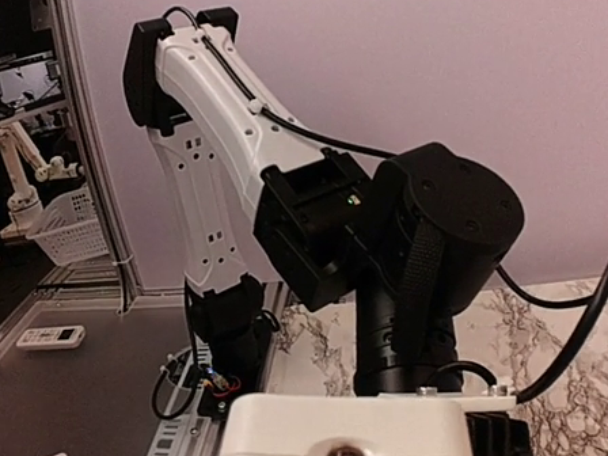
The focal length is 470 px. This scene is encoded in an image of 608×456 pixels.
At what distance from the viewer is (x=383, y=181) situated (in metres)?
0.214

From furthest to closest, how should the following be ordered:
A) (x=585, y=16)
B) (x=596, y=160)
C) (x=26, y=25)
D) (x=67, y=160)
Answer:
(x=67, y=160) > (x=26, y=25) > (x=596, y=160) > (x=585, y=16)

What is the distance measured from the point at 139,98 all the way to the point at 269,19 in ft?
0.972

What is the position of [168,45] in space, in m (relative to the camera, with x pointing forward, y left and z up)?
(0.345, 0.109, 0.145)

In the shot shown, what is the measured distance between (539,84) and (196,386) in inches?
25.48

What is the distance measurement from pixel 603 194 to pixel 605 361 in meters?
0.321

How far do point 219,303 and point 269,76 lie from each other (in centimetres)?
33.6

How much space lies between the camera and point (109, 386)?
605 millimetres

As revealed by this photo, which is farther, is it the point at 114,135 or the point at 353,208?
the point at 114,135

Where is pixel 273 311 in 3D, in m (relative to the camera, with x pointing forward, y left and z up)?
(0.733, 0.049, -0.132)

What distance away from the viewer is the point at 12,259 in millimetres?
2276

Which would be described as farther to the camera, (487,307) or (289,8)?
(487,307)

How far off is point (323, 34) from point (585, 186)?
1.609 ft

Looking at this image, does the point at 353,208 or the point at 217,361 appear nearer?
the point at 353,208

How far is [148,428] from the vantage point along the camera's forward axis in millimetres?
523

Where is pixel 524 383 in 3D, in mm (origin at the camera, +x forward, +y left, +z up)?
(500, -265, -188)

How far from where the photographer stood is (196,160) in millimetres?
460

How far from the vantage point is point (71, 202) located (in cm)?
113.5

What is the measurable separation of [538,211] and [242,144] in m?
0.591

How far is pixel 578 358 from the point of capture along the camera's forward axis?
514 millimetres

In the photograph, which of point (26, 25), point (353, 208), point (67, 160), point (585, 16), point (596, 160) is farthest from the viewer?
point (67, 160)

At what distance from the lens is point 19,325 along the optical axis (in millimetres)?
782

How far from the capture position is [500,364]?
0.540m
